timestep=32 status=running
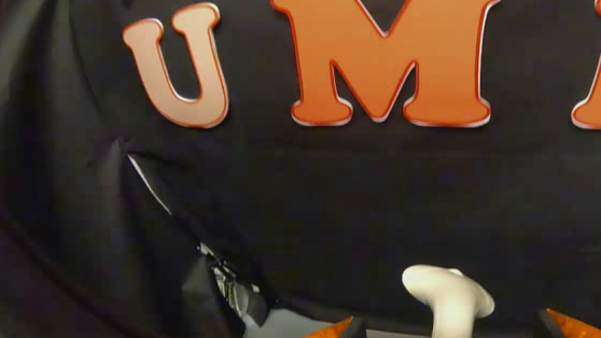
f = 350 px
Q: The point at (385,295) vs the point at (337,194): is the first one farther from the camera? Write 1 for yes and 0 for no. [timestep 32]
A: 1
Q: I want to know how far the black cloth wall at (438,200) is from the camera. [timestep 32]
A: 29.0 inches.
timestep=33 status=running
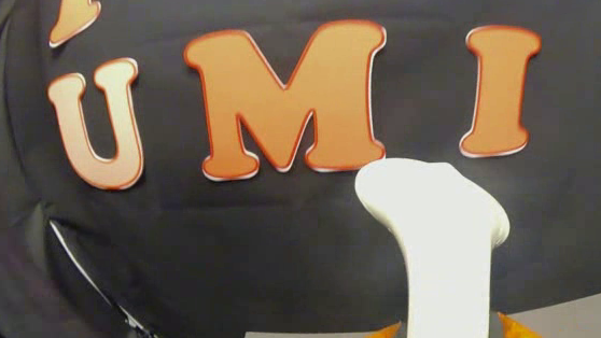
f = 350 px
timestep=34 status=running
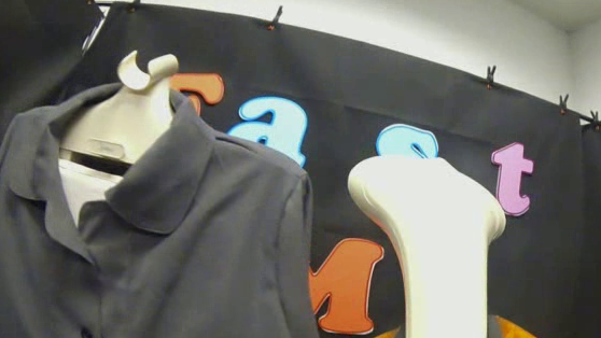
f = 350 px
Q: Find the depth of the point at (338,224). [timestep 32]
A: 35.5 inches.
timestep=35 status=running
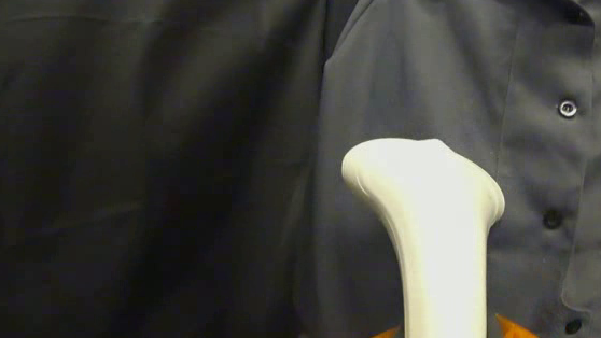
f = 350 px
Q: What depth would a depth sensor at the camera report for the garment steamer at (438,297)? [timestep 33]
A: 4.3 inches.
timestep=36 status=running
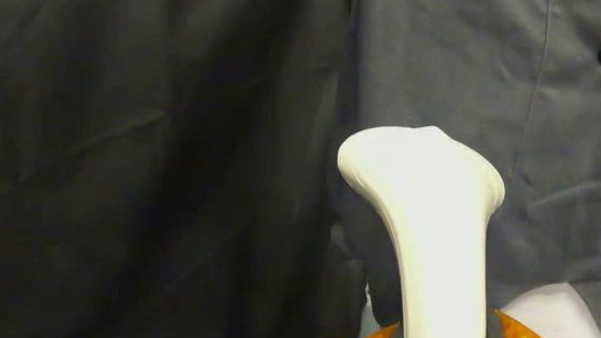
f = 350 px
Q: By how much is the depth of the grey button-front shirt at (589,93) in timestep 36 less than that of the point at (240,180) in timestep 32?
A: 29.6 inches.
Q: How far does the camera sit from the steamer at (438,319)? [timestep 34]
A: 4.1 inches.
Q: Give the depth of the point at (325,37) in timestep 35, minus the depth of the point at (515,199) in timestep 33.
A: 12.9 inches.
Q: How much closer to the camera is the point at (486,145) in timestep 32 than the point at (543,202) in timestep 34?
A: 17.9 inches.
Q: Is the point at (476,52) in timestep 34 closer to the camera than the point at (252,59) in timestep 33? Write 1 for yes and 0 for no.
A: 0
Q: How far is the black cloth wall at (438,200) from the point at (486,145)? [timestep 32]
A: 7.5 inches.
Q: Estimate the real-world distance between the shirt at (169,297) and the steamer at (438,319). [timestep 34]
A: 10.1 inches.
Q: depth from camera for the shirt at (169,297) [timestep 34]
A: 11.1 inches.
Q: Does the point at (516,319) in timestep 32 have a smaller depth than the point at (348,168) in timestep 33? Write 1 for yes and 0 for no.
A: 0
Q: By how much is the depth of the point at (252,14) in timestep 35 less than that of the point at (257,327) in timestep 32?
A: 21.4 inches.
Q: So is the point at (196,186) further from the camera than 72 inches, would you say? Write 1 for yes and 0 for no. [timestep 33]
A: 0
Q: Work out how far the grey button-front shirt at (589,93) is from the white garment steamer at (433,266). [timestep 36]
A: 7.9 inches.
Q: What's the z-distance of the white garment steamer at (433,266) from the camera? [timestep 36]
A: 4.6 inches.
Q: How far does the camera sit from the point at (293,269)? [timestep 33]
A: 33.4 inches.
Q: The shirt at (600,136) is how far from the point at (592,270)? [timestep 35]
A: 4.8 inches.
